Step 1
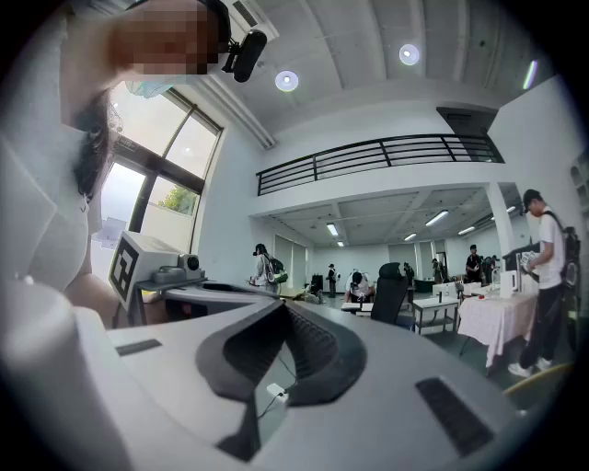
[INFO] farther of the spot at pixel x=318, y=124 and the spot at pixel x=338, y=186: the spot at pixel x=318, y=124
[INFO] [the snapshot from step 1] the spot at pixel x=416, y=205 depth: 2.44 m
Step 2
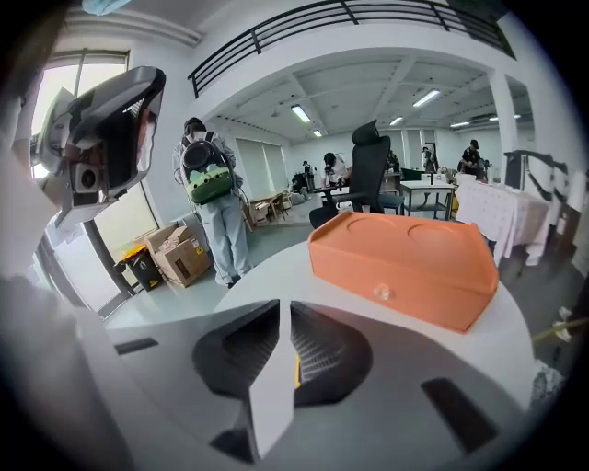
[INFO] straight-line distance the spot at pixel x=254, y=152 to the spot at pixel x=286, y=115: 1.46 m
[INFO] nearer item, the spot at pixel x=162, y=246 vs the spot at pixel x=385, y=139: the spot at pixel x=385, y=139
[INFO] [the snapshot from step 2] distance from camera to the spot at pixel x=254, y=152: 3.93 m
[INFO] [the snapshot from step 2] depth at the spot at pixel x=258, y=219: 3.72 m
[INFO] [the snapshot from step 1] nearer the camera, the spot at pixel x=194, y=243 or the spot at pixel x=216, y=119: the spot at pixel x=194, y=243
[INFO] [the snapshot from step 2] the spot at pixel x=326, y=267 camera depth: 0.21 m
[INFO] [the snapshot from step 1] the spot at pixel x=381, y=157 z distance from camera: 2.26 m
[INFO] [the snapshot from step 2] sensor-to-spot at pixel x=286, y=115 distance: 3.07 m
